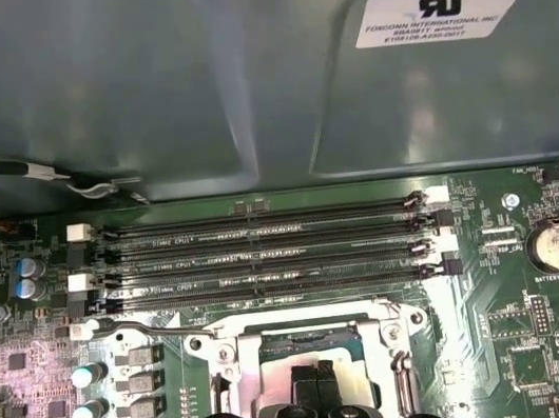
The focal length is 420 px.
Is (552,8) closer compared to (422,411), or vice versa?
(552,8)

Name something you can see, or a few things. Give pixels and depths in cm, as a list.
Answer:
- coin battery (555, 245): 17.7 cm

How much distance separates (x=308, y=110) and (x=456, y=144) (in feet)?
0.241

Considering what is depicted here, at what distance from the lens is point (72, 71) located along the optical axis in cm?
9.5

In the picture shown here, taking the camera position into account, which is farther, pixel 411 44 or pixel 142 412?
pixel 142 412

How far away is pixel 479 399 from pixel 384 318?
52mm

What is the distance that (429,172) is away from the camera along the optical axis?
0.188 meters

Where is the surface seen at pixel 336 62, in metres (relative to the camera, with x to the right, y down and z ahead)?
(0.013, -0.034, 0.098)

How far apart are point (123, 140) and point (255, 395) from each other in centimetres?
10.6

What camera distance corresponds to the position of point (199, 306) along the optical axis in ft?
0.585

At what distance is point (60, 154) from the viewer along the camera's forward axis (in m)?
0.139

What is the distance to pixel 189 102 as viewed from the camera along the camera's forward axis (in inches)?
4.45

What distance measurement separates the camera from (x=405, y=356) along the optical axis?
0.168m

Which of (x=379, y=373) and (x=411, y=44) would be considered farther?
(x=379, y=373)

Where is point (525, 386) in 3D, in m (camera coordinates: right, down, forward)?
(0.104, 0.075, 0.170)

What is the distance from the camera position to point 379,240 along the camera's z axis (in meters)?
0.182

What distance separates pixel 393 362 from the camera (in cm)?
16.7

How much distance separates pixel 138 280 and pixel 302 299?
0.070 metres
